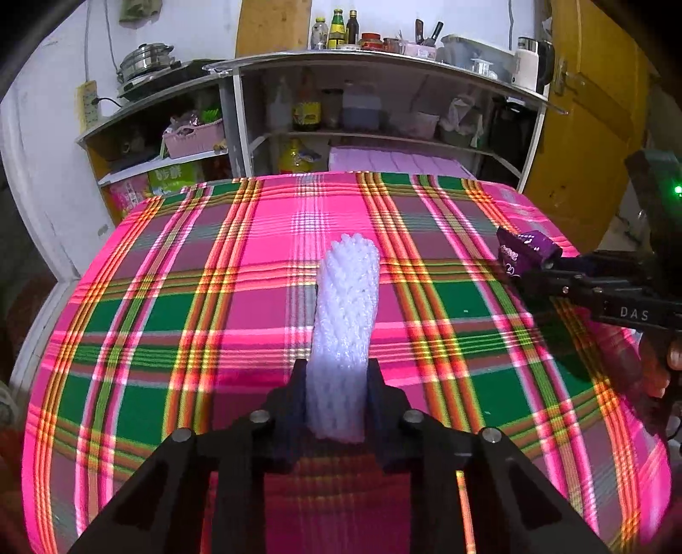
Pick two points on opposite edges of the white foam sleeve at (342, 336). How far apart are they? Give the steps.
True span ≈ 2.6 cm
Edges: (312, 334), (369, 339)
Apparent span = √((369 - 312)² + (339 - 334)²) = 57 px
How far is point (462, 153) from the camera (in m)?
1.064
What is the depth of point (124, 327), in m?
0.148
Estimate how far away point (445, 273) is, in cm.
18.9
